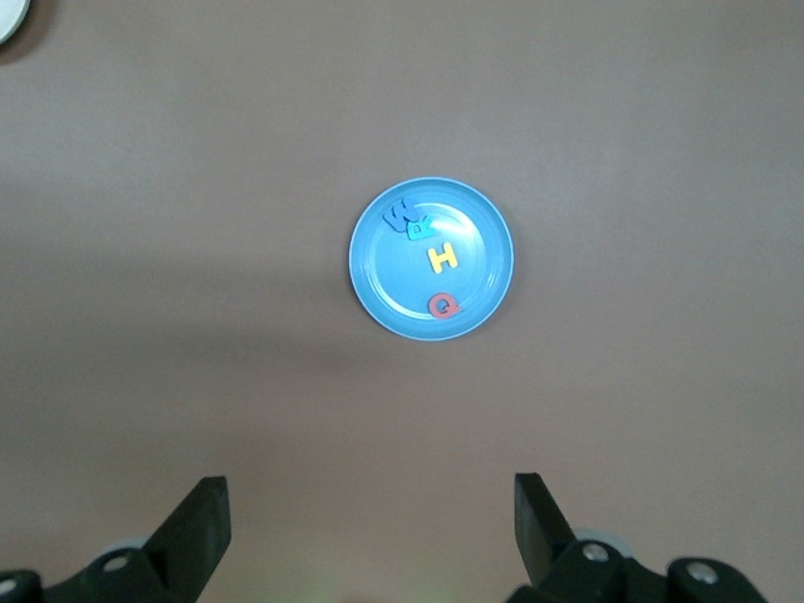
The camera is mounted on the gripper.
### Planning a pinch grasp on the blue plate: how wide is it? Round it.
20 centimeters

